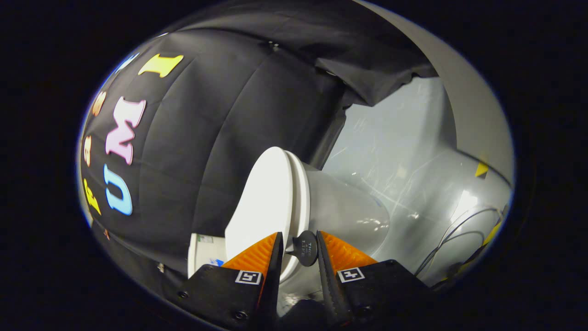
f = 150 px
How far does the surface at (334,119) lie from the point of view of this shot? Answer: approx. 30.2 inches
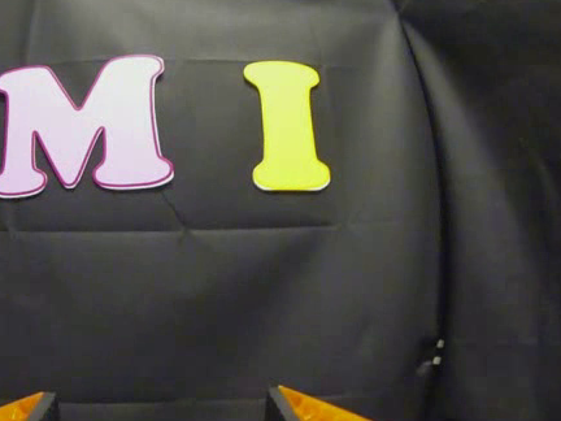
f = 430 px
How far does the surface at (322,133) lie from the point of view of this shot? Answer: approx. 32.7 inches
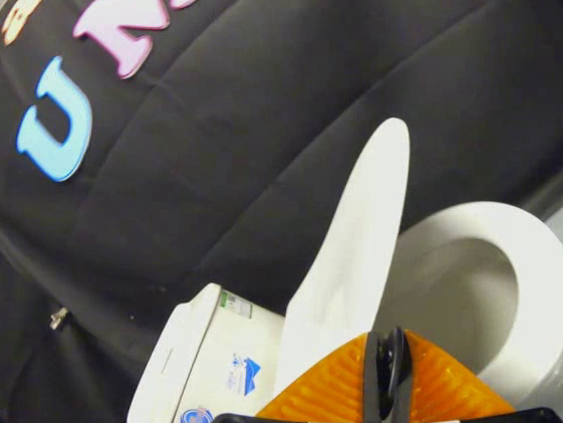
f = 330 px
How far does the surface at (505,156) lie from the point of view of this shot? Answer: approx. 23.6 inches
